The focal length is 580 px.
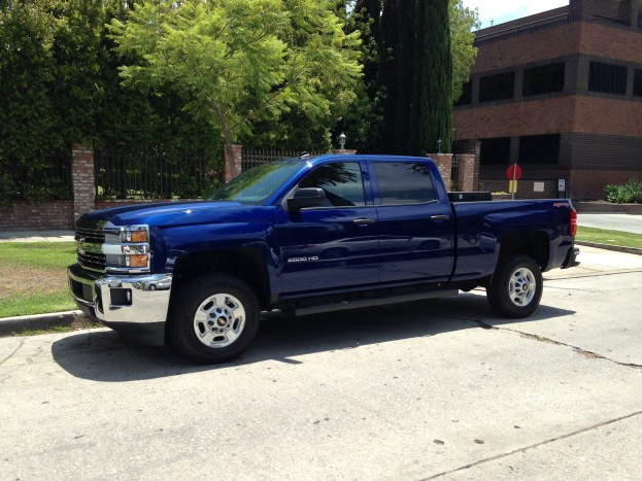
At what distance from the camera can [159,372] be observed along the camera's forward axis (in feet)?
17.1

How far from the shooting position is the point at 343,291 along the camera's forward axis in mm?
6094

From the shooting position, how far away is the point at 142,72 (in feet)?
46.1

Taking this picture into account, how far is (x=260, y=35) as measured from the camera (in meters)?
12.4

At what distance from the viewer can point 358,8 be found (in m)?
27.1

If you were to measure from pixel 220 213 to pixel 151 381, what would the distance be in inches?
63.1

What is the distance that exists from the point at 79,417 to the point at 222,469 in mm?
1382

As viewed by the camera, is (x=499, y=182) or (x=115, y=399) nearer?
(x=115, y=399)

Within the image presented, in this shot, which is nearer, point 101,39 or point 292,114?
point 101,39

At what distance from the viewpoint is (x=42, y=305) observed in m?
7.10

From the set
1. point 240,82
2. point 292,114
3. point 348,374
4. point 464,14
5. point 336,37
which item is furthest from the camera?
point 464,14

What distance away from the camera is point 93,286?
528 centimetres

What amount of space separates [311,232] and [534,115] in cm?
3124

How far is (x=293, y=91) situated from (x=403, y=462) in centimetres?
1272

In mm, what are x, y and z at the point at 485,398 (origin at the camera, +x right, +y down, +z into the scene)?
(1306, 1249, 4603)

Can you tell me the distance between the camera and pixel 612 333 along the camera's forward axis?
6.73m

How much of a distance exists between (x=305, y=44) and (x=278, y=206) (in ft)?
34.8

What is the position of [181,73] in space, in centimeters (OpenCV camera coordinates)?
(-295, -353, 1229)

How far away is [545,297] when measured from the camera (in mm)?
9128

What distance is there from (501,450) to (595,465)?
1.78ft

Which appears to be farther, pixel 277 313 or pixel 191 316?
pixel 277 313

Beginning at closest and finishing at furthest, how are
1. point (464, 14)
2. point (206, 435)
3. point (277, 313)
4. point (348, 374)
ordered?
point (206, 435)
point (348, 374)
point (277, 313)
point (464, 14)

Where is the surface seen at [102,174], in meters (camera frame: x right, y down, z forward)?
(-6.40, -1.93, 17.01)
